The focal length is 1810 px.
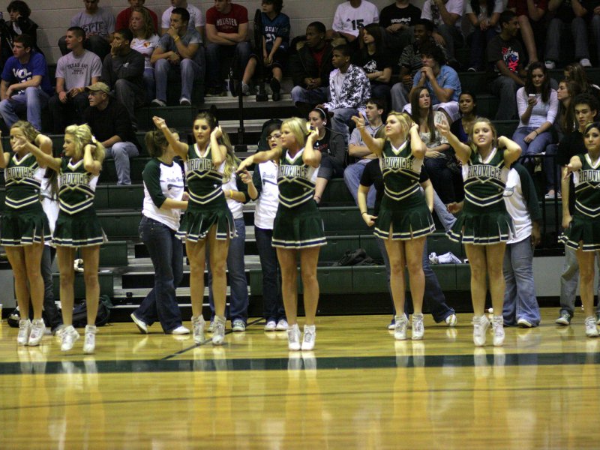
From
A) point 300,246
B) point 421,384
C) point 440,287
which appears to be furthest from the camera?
point 440,287

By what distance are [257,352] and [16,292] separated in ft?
7.10

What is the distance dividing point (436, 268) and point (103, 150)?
158 inches

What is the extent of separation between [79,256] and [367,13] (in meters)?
5.86

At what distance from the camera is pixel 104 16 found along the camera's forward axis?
72.7 feet

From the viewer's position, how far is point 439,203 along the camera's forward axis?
622 inches

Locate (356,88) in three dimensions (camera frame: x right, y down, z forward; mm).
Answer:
(574, -1388, 18314)

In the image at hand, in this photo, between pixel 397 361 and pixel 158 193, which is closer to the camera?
pixel 397 361

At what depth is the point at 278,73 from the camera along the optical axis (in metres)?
21.2

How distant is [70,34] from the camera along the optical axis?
66.8ft

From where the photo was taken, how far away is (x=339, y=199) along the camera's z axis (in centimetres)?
1809

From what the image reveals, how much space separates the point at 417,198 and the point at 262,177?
2.06 m

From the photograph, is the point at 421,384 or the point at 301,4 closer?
the point at 421,384

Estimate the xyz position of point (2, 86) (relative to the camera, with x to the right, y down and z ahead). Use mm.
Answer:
(-3372, -1569, 20476)

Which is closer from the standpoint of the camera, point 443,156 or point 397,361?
point 397,361

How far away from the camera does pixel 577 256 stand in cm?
1211

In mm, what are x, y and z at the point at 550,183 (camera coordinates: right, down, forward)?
(2428, -403, 17490)

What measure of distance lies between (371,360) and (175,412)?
260cm

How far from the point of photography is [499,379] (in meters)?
9.20

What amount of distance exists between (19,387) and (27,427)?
1.87 meters

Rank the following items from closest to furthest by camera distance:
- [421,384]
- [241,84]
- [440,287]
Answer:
[421,384] → [440,287] → [241,84]

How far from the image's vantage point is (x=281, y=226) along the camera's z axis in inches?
454

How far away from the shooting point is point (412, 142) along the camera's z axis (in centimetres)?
1172
